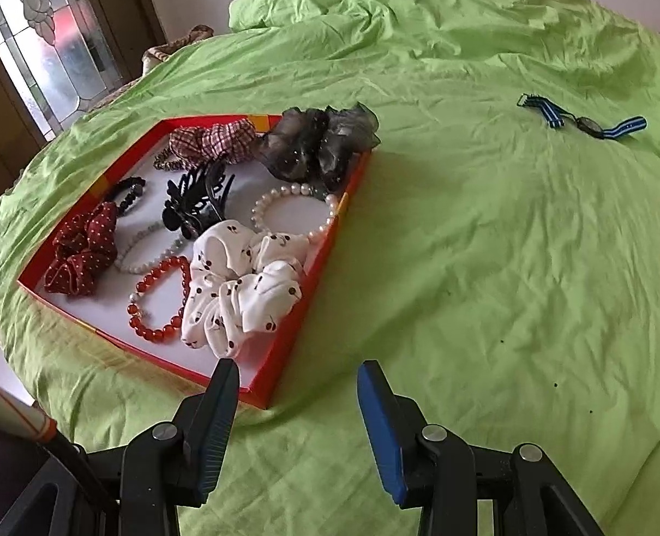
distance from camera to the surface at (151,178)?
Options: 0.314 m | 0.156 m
0.314 m

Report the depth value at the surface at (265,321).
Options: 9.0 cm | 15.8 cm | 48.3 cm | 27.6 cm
15.8 cm

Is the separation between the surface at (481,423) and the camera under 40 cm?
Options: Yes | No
Yes

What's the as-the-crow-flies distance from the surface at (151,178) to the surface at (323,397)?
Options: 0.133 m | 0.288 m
0.288 m

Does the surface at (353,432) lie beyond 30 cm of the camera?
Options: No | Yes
No

